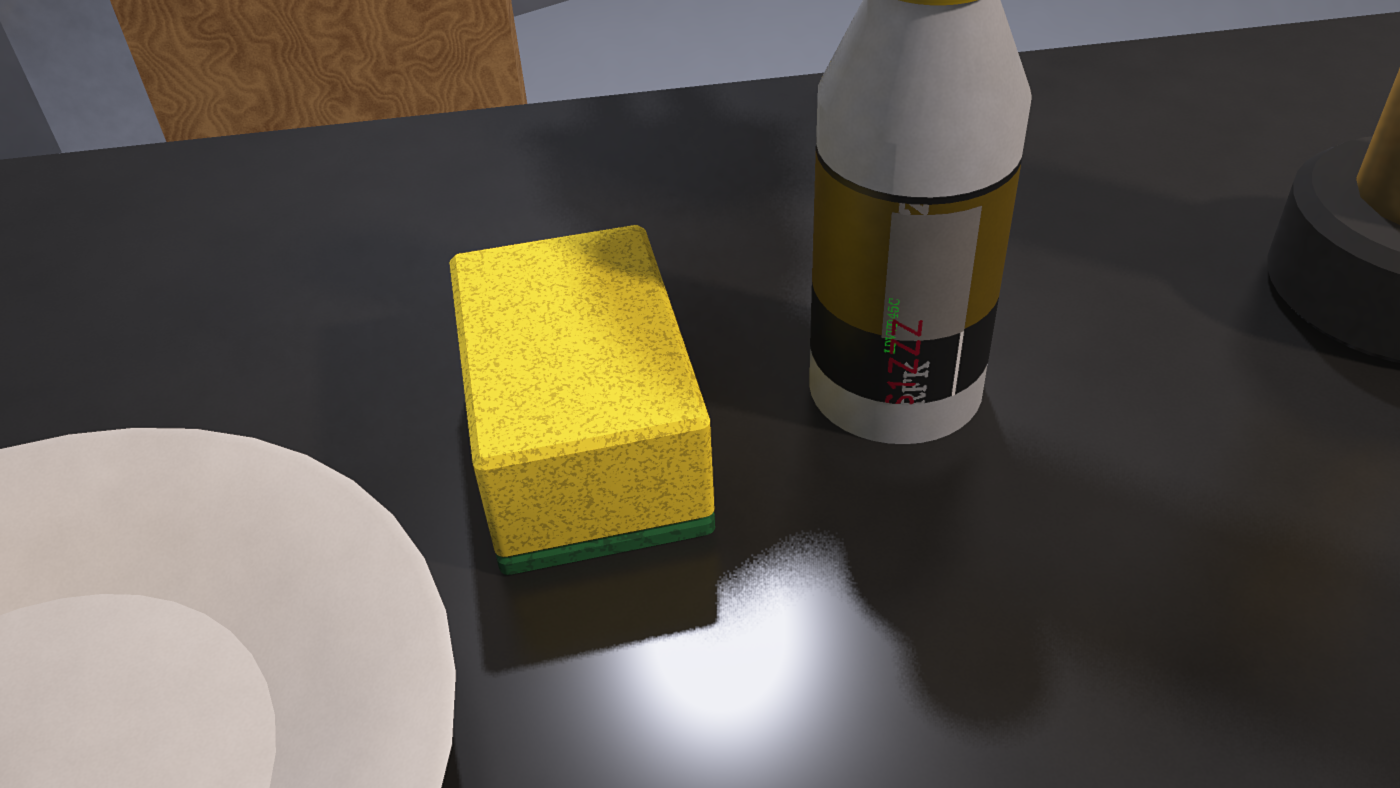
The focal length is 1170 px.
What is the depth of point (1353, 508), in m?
0.296
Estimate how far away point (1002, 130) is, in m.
0.260
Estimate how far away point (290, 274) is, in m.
0.390
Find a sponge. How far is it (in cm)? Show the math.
Location: (580, 400)
Opposite edges: (467, 417), (693, 372)
Size in pixels = sqrt((693 - 467)^2 + (417 - 372)^2) = 230 px
Real size: about 5.5 cm
Depth = focal length * real size / size in pixels = 1170 * 5.5 / 230 = 28.0 cm
